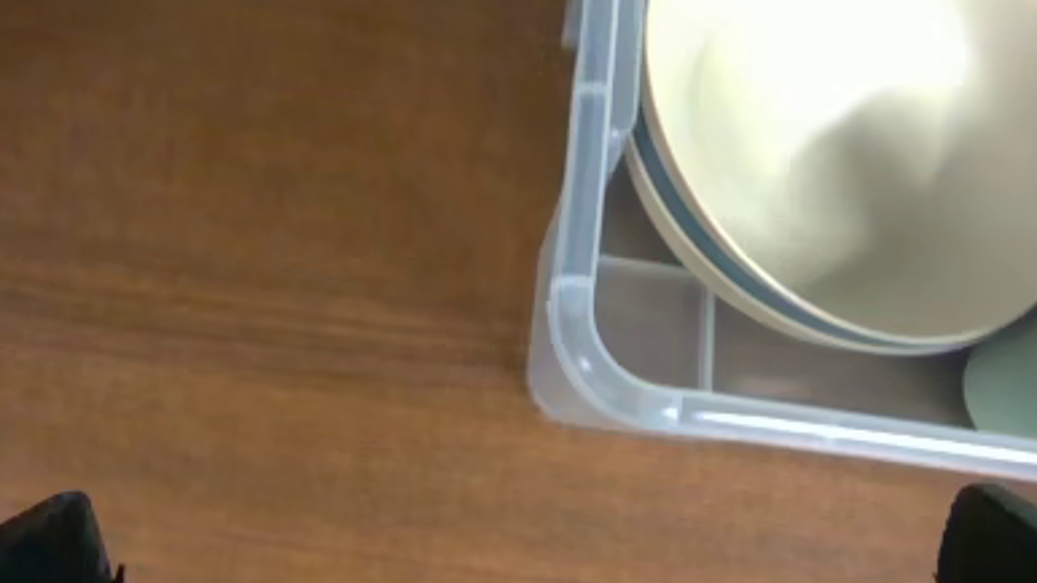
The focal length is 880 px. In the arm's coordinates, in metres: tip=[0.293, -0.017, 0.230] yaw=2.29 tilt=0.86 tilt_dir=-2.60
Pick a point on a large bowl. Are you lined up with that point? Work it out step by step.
Large bowl: at (869, 127)
Where the gripper would land if lowered straight down: (400, 567)
Offset right in the image ≈ 0.195 m
Offset up in the image ≈ 0.184 m
Image right, in the arm's axes = (cos(yaw), sin(yaw)) = (cos(2.29), sin(2.29)) = (-0.659, 0.752)
Image up, in the arm's axes = (-sin(yaw), cos(yaw)) = (-0.752, -0.659)
Move = offset right * image right + offset up * image up = 0.195 * (-0.659, 0.752) + 0.184 * (-0.752, -0.659) = (-0.267, 0.025) m
Target = tip + move = (0.293, -0.017) + (-0.267, 0.025) = (0.026, 0.008) m
Distance to move = sqrt((-0.267)^2 + 0.025^2) = 0.268 m
Lined up (within 0.02 m)? 0.268 >= 0.02, so no
